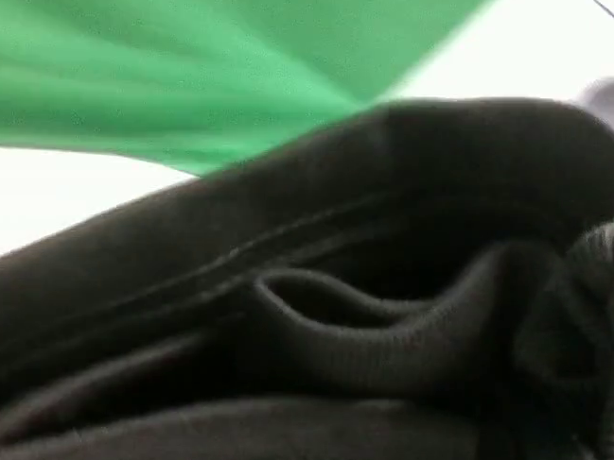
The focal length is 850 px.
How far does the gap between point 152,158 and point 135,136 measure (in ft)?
0.059

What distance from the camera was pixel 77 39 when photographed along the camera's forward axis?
45.3 cm

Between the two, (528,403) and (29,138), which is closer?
(528,403)

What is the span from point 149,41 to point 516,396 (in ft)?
1.358

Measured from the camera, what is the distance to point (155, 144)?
56.7 cm

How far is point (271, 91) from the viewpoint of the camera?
0.592m

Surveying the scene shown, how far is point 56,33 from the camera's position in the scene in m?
0.441

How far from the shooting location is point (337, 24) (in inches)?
22.05

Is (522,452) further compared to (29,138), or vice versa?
(29,138)

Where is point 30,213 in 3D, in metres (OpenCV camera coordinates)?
(-0.154, -0.009, 0.470)

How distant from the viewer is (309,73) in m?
0.594

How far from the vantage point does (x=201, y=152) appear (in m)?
0.592

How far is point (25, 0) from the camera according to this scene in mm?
412

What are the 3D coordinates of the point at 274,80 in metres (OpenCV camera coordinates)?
(-0.022, -0.102, 0.582)

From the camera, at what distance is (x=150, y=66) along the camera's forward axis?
50.4 cm

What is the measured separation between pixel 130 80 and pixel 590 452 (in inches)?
17.54

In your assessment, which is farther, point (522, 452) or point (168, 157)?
point (168, 157)

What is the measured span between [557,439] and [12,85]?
1.371ft

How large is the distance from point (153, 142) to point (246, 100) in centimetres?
7.1

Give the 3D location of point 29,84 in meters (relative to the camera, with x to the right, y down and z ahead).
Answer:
(-0.152, -0.080, 0.465)

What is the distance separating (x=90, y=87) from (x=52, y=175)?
56 millimetres
